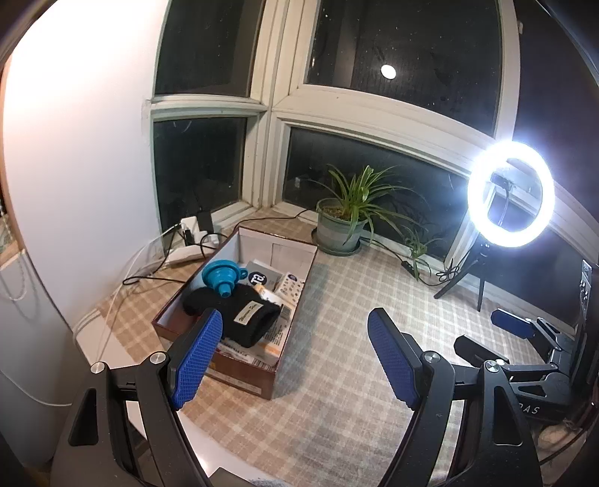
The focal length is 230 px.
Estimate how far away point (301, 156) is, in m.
0.743
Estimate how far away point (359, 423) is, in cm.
27.0
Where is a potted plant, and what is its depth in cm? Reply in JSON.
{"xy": [354, 210], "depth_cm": 52.7}
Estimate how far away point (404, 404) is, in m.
0.295
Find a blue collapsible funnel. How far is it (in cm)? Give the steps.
Position in the image: (221, 276)
Opposite edges: (209, 262), (235, 285)
Size in the image = sqrt((235 - 209)**2 + (285 - 262)**2) = 35 px
Actual size ~ 5.1 cm
Depth = focal length * actual size / size in the image = 230 * 5.1 / 35 = 33.5 cm
